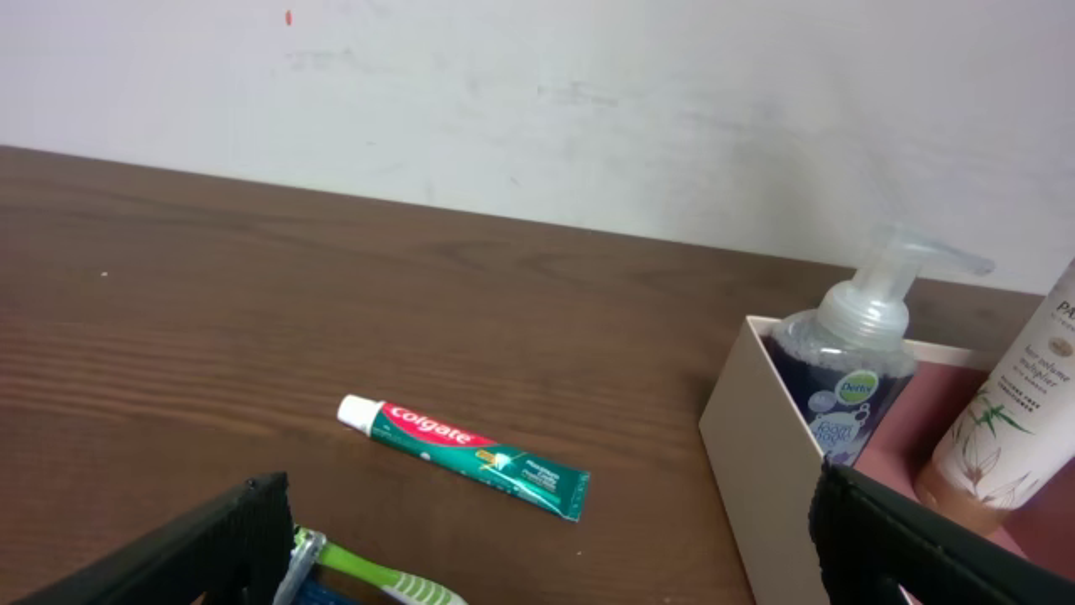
Prompt: Scanning the photo bottom row first and moving up, which gets encountered earlier, the tube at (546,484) or the bottle at (842,360)? Format: JSON
Response: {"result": "the tube"}

Prompt: With the camera looking straight north, which compass direction, east or west, leads from the tube toward the bottle at (842,360)? Format: JSON
Response: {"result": "east"}

Prompt: A tight bounding box around the tube must grow to also include the bottle at (842,360). Which side edge has to be pushed outward, the left or right one? Format: JSON
Response: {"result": "right"}

